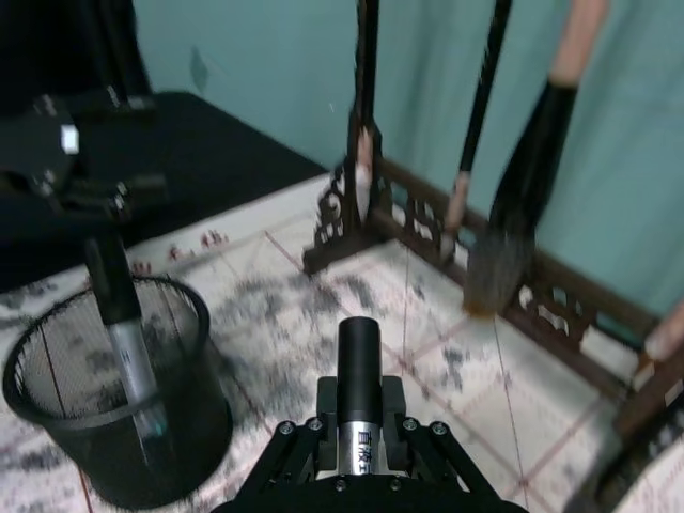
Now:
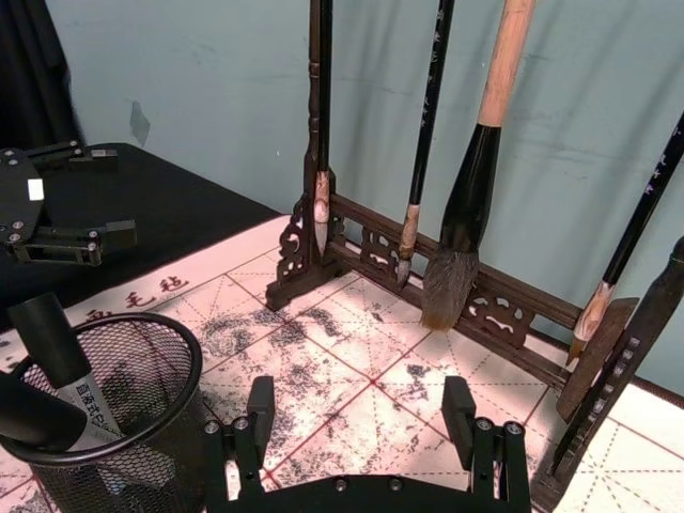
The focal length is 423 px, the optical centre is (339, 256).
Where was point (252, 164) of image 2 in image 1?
[304, 116]
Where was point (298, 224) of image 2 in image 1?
[339, 187]
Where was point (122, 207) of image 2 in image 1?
[174, 157]
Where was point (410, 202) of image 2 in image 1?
[461, 170]
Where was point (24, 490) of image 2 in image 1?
hidden
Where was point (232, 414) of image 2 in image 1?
[253, 380]
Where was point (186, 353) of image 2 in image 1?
[195, 319]
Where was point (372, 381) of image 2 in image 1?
[403, 363]
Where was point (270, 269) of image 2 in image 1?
[311, 231]
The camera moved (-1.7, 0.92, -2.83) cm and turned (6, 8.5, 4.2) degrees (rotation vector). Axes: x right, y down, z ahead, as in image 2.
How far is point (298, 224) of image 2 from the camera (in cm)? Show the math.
Match in image 1: (339, 187)
Lens distortion: small
With the camera's turn undone = (339, 187) rotated by (-6, -8.5, -4.2) degrees = (273, 234)
Parallax in x = 273 - 298 = -25 px
Pixels from centre = 273 - 339 = -66 px
Depth = (focal length · move right - pixels from centre · move ahead) / parallax = (423 · (-1.7) - (-66) · (-2.83)) / (-25) = (-719.1 - 186.78) / (-25) = -905.88 / (-25) = 36.2 cm
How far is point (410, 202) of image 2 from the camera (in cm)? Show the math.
Match in image 1: (461, 170)
Lens distortion: small
With the camera's turn undone = (461, 170) rotated by (-6, -8.5, -4.2) degrees = (389, 211)
Parallax in x = 389 - 410 = -21 px
Pixels from centre = 389 - 339 = 50 px
Depth = (focal length · move right - pixels from centre · move ahead) / parallax = (423 · (-1.7) - 50 · (-2.83)) / (-21) = (-719.1 - (-141.5)) / (-21) = -577.6 / (-21) = 27.5 cm
